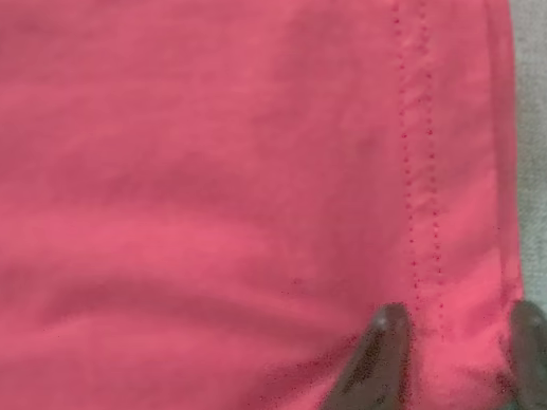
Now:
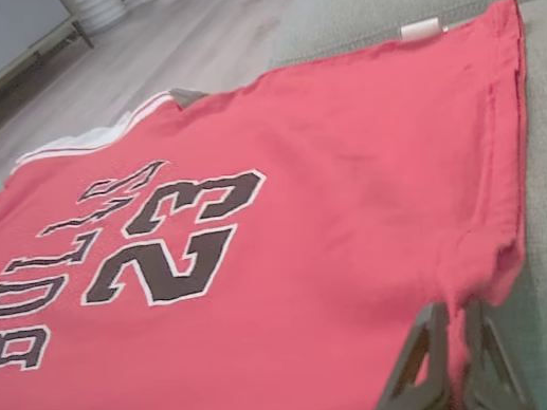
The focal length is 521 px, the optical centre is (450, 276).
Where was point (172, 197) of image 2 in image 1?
out of view
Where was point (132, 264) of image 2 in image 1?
out of view
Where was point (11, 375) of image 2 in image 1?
out of view
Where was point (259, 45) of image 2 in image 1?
out of view
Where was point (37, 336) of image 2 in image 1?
out of view
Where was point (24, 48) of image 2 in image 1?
out of view
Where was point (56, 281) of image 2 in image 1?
out of view
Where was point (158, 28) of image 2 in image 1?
out of view
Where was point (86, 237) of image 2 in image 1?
out of view
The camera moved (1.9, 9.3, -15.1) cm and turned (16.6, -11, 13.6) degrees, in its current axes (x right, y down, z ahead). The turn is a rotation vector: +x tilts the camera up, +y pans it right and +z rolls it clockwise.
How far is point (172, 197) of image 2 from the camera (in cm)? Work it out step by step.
In image 1: out of view, so can't triangulate
Estimated depth ≈ 27.9 cm
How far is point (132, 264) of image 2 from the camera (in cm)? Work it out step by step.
In image 1: out of view, so can't triangulate
Estimated depth ≈ 24.7 cm
